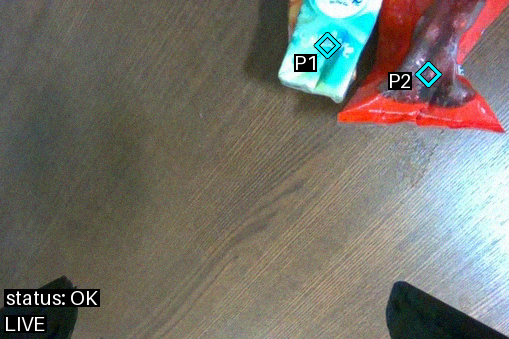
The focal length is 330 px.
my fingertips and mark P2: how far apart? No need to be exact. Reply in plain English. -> Measured from the fingertips, mark P2 is 213 millimeters away.
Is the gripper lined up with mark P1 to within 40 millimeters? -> Nope
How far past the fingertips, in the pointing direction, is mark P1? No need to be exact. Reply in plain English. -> To be level with mark P1, the gripper must still advance 182 millimeters.
